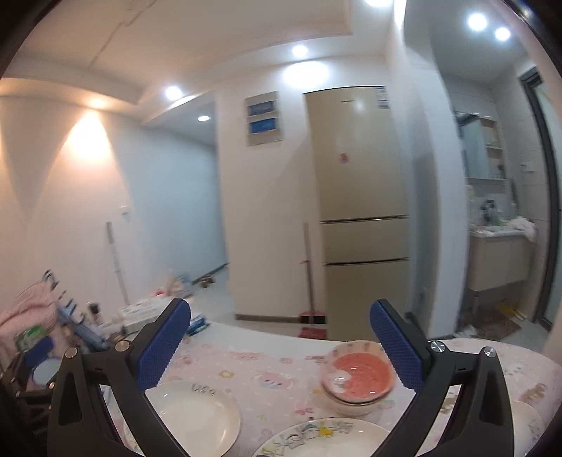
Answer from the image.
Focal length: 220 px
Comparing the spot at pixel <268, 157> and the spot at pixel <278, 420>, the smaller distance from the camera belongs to the spot at pixel <278, 420>.
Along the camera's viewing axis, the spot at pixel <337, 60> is 4.7 feet out.
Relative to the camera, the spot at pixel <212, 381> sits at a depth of 1.2 feet.
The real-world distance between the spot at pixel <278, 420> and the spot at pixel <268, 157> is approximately 5.8 feet.
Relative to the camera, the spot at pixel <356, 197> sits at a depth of 3.7 feet.
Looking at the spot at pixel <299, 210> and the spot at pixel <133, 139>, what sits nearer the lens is the spot at pixel <299, 210>.
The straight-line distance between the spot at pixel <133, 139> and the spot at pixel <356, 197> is 8.7 feet.
